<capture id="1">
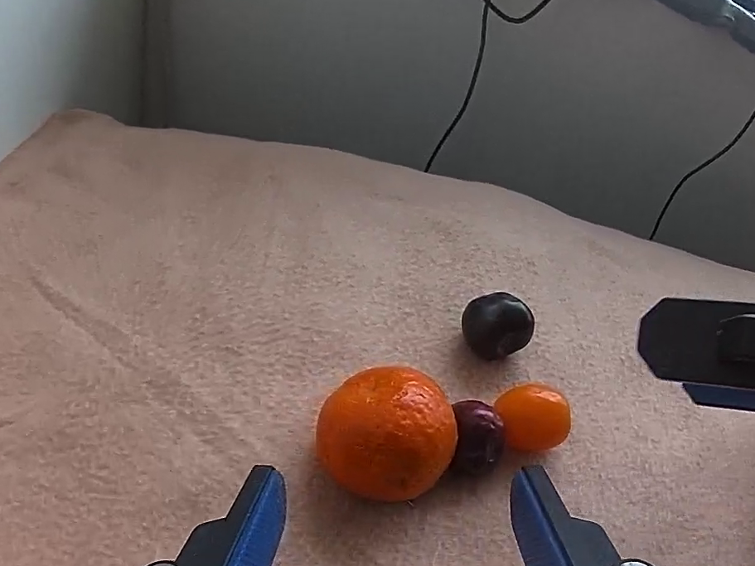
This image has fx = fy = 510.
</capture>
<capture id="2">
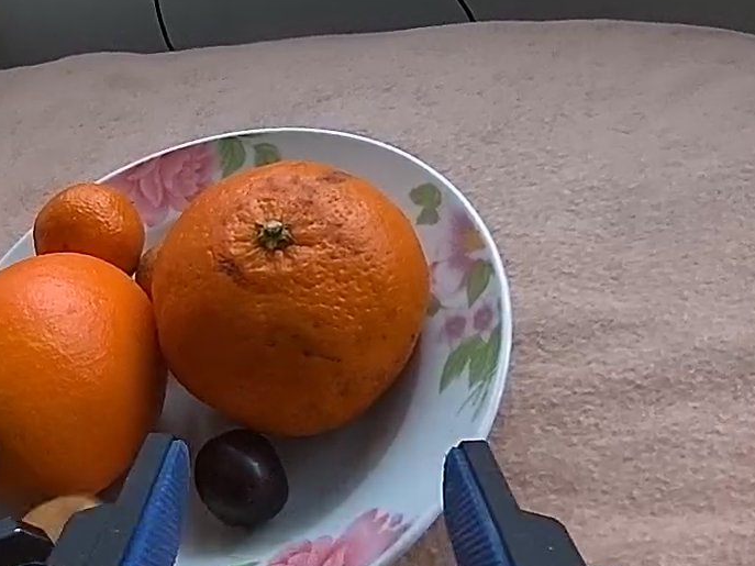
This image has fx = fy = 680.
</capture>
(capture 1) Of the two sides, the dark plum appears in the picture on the right.
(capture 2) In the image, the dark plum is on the left.
